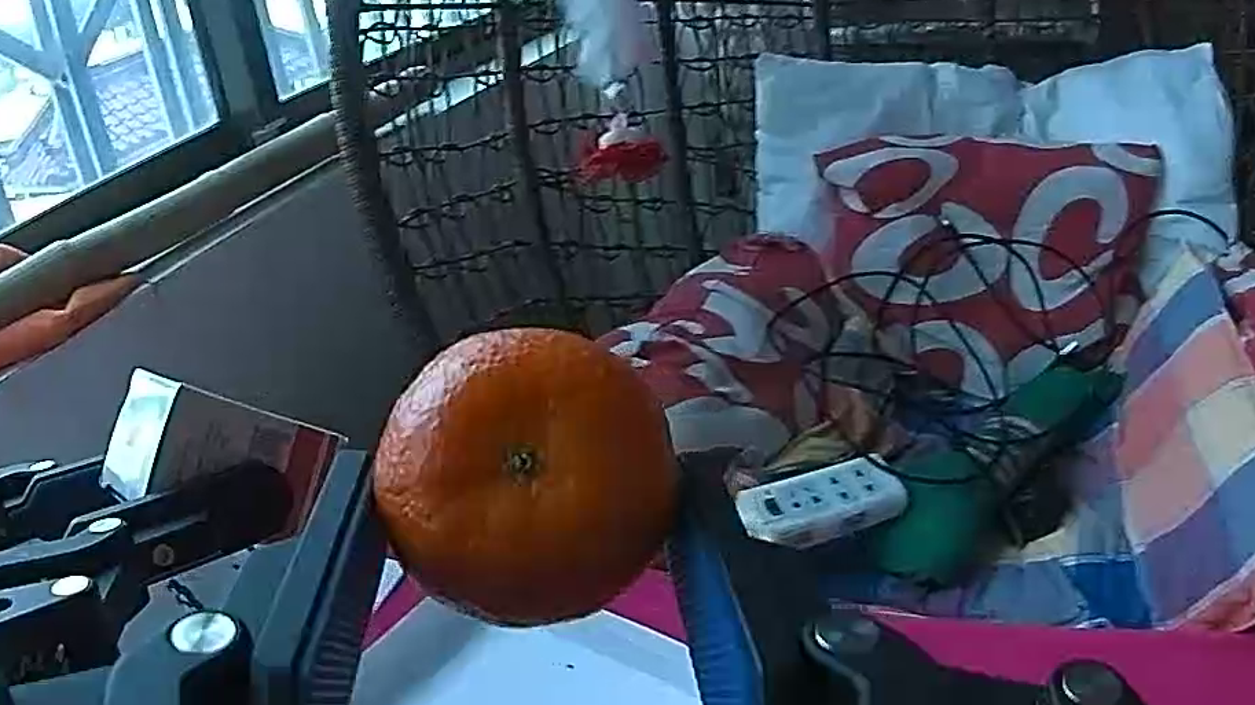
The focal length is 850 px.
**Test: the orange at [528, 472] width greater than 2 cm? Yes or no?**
yes

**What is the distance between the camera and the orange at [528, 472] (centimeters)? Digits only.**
9.7

